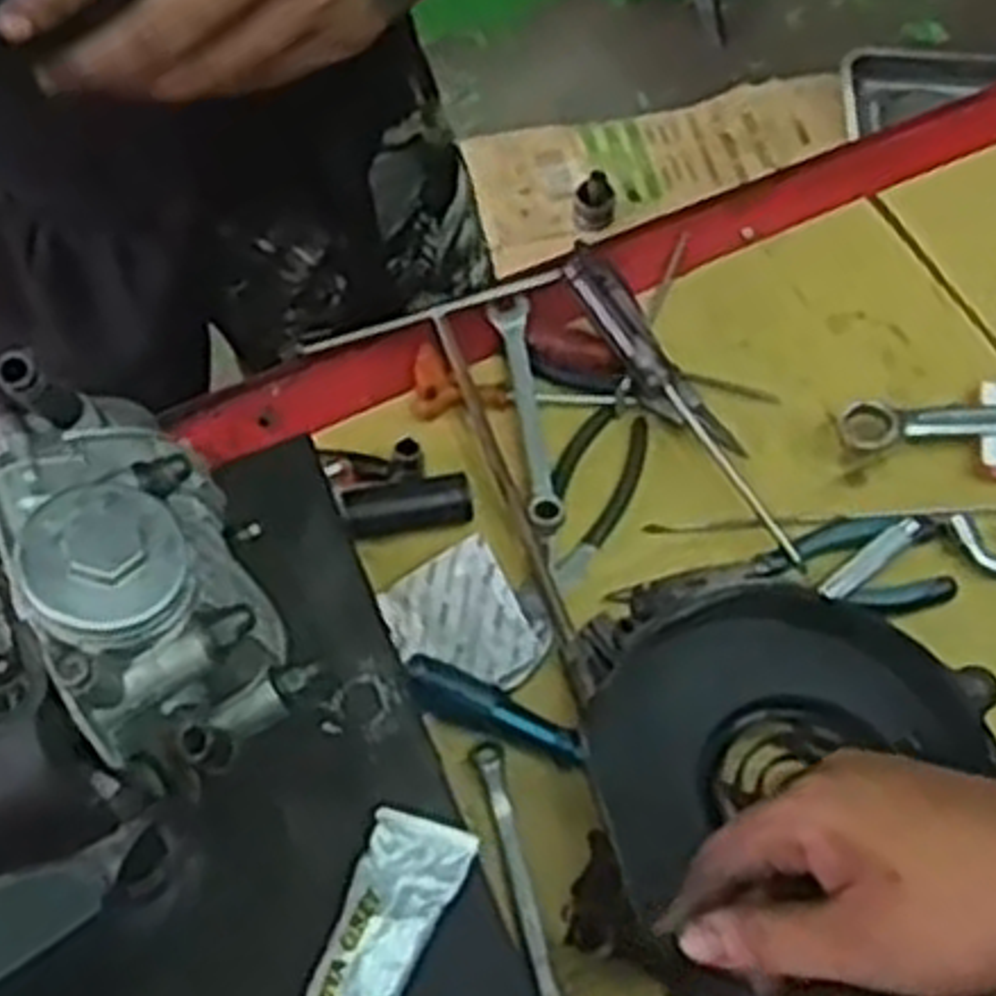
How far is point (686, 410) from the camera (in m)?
0.872
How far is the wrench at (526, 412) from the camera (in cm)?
91.1
